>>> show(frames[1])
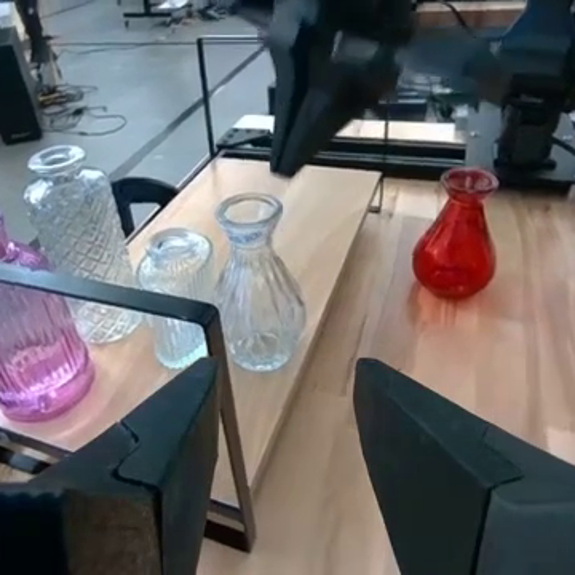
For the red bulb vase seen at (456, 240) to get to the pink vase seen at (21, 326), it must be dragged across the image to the left.
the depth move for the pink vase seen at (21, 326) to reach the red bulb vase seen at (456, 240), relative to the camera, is farther
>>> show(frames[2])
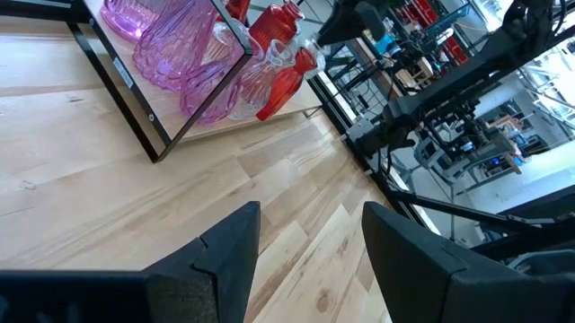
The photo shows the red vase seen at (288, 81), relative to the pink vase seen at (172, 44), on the right.
